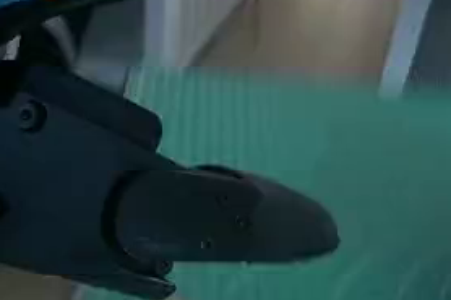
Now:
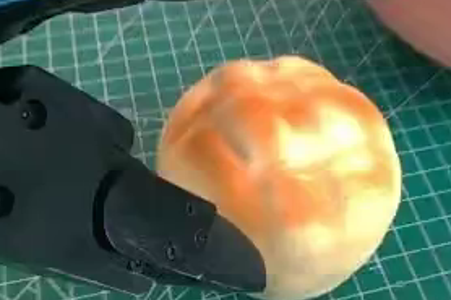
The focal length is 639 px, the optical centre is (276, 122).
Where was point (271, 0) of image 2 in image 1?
[448, 248]
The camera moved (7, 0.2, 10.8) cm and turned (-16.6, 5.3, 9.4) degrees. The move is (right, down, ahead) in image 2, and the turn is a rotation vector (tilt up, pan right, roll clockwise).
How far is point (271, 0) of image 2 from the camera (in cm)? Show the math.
Match in image 1: (448, 248)
Lens distortion: small
Corrected for the turn = (448, 248) rotated by (16.6, -5.3, -9.4) degrees = (387, 37)
Shift in x = 387 - 271 = 116 px
Pixels from centre = 387 - 276 = 111 px
Depth = (focal length * move right - pixels from centre * move ahead) / shift = (639 * 7 - 111 * 10.8) / 116 = (4473 - 1198.8) / 116 = 3274.2 / 116 = 28.2 cm
